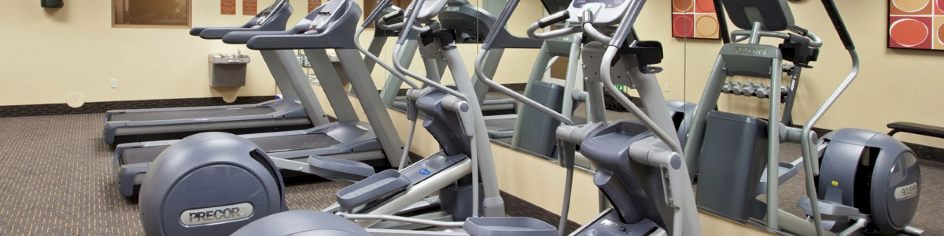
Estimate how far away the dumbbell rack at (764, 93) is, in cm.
272.3
